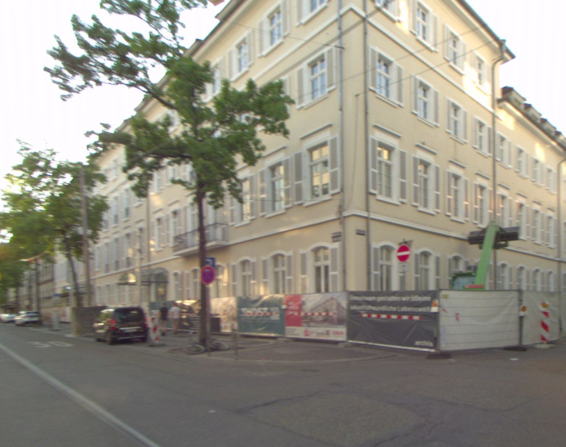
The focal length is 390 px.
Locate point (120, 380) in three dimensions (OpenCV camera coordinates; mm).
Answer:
(-3895, 3719, 9040)

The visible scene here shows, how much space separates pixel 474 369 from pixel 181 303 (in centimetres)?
1790

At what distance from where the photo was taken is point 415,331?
437 inches

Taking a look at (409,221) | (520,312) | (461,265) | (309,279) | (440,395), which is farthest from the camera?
(461,265)

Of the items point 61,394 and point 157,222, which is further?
point 157,222

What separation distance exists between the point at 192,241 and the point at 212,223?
8.96 feet

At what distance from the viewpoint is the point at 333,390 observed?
7.12m

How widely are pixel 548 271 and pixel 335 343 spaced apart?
839 inches

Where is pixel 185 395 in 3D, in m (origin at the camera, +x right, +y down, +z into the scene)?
(-1.88, 3.26, 7.10)

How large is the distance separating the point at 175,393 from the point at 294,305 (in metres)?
8.79

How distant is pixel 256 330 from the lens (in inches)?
687

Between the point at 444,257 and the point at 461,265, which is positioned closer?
the point at 444,257

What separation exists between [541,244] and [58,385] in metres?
29.3

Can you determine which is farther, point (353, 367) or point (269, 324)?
point (269, 324)

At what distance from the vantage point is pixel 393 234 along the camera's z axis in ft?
52.5

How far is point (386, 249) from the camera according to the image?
51.9 ft

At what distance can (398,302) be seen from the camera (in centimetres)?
1172

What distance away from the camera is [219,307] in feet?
65.6

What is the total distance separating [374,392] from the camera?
6842 mm

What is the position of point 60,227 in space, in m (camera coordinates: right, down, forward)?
(-14.71, 0.43, 27.52)

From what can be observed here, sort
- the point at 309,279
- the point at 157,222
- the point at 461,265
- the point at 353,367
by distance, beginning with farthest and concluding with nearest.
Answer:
the point at 157,222, the point at 461,265, the point at 309,279, the point at 353,367

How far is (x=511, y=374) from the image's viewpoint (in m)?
8.20

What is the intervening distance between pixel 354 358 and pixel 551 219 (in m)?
24.3
